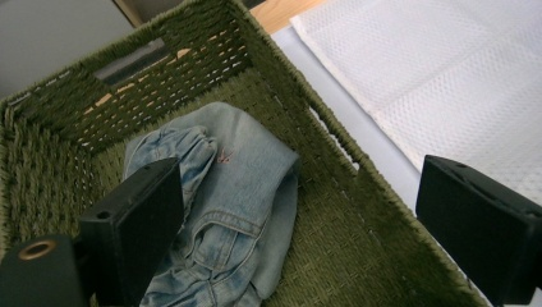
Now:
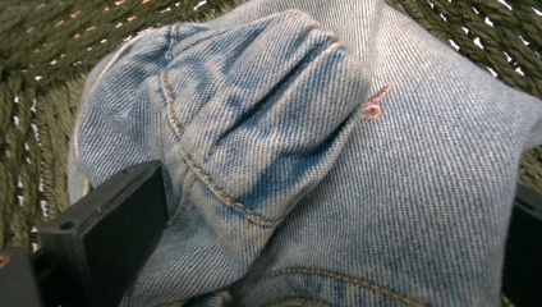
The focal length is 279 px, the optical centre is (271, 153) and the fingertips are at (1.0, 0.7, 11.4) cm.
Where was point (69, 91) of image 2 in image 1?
[108, 153]
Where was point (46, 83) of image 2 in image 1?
[95, 150]
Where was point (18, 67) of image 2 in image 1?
[83, 143]
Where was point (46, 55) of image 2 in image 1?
[98, 136]
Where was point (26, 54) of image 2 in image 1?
[88, 137]
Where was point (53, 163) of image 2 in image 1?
[102, 192]
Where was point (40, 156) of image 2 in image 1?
[96, 189]
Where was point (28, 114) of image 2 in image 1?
[89, 167]
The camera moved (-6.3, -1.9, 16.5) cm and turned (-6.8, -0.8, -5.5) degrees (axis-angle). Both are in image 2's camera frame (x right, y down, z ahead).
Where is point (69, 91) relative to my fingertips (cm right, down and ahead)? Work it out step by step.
Match in image 1: (108, 153)
Lens distortion: small
Without the rotation = (108, 153) rotated by (6.8, 0.8, 5.5) degrees = (114, 104)
Shift in x = 114 - 69 = 45 px
Pixels from centre = 114 - 271 = -157 px
Depth = (focal length · move right - pixels from centre · move ahead) / shift = (279 · (-6.3) - (-157) · 16.5) / 45 = (-1757.7 - (-2590.5)) / 45 = 832.8 / 45 = 18.5 cm
Right of the camera ≈ -13.6 cm
Down from the camera ≈ -4.2 cm
Offset = (right, down, depth) - fingertips = (-13.6, -4.2, 18.5) - (1.0, 0.7, 11.4) = (-14.6, -4.9, 7.1) cm
Is that point where the fingertips would close? no
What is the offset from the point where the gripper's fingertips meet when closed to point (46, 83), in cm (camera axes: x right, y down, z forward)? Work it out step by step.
Match in image 1: (95, 150)
Lens distortion: small
Without the rotation = (95, 150) rotated by (6.8, 0.8, 5.5) degrees = (101, 100)
Shift in x = 101 - 46 = 55 px
Pixels from centre = 101 - 271 = -170 px
Depth = (focal length · move right - pixels from centre · move ahead) / shift = (279 · (-6.3) - (-170) · 16.5) / 55 = (-1757.7 - (-2805)) / 55 = 1047.3 / 55 = 19.0 cm
Right of the camera ≈ -15.5 cm
Down from the camera ≈ -4.8 cm
Offset = (right, down, depth) - fingertips = (-15.5, -4.8, 19.0) - (1.0, 0.7, 11.4) = (-16.5, -5.5, 7.6) cm
Is that point where the fingertips would close? no
